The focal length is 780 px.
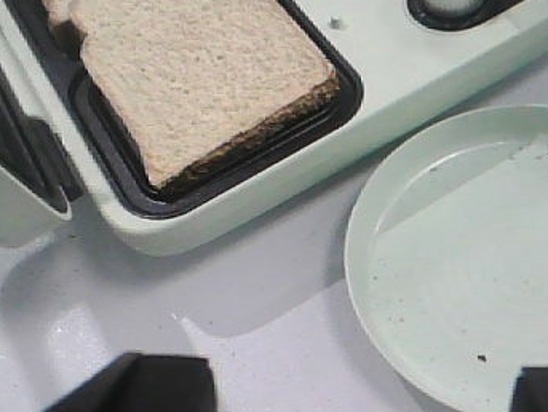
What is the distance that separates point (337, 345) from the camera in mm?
396

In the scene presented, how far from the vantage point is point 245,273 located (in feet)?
1.407

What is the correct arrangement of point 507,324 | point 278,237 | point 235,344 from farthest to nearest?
point 278,237
point 235,344
point 507,324

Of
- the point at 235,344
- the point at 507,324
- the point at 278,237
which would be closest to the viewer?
the point at 507,324

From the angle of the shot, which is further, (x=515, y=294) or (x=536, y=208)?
(x=536, y=208)

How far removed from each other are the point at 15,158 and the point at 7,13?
6.28 inches

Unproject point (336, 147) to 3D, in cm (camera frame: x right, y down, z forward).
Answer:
(3.2, -3.0, 39.9)

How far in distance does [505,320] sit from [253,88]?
171 millimetres

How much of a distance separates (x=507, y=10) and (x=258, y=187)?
0.167m

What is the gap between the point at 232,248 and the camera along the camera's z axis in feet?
1.440

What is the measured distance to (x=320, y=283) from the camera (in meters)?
0.417

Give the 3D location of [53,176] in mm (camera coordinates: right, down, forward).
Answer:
(-98, -13, 370)

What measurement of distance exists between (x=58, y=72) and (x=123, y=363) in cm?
36.3

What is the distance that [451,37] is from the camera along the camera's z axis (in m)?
0.415

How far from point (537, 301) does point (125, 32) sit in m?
0.247

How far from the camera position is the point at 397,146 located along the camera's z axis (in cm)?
45.1

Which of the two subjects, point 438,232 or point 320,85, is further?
point 438,232

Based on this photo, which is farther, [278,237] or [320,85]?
[278,237]

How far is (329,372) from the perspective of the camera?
38.9 cm

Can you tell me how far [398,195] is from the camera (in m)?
0.430

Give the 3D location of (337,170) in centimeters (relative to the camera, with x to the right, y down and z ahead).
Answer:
(3.4, -1.9, 42.3)

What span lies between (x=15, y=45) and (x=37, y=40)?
0.012 metres

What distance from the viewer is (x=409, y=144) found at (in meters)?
0.428
